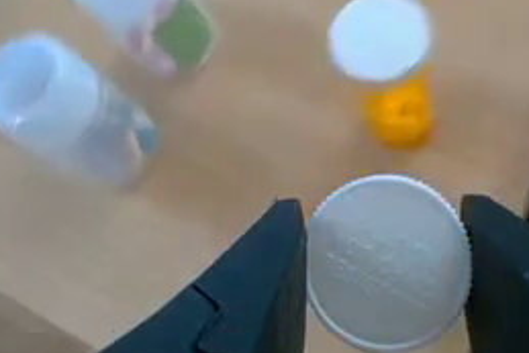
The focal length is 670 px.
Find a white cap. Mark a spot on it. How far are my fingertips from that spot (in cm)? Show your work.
Where the fingertips would meet: at (389, 227), depth: about 10.9 cm
White cap: at (385, 231), depth: about 10.1 cm
Forward = object depth - fingertip depth = 10.1 - 10.9 = -0.8 cm
Right of the fingertips: about -0.2 cm
Down from the fingertips: about -0.1 cm
Straight-line distance = sqrt(forward^2 + right^2 + down^2) = sqrt((-0.8)^2 + (-0.2)^2 + (-0.1)^2) = 0.8 cm
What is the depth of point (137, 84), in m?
0.252
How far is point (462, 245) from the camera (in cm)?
9.5
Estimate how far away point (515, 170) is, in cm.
21.4
